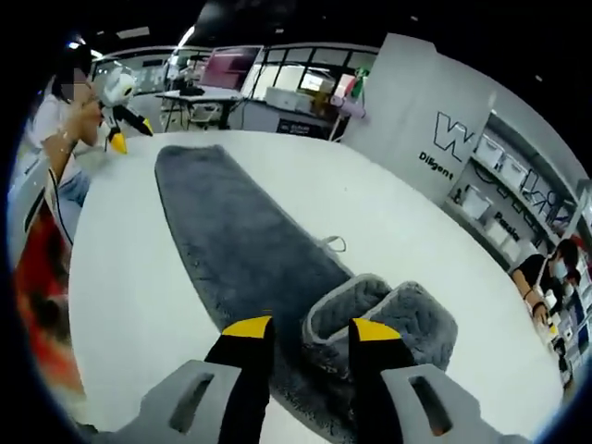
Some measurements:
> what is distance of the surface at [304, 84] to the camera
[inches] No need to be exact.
141 inches
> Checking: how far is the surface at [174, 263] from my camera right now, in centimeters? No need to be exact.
18 centimeters
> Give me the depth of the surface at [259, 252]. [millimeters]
218 millimeters
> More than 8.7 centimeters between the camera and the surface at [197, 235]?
yes
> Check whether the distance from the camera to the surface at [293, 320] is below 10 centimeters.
no
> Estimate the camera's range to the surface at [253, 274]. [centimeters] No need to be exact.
19 centimeters
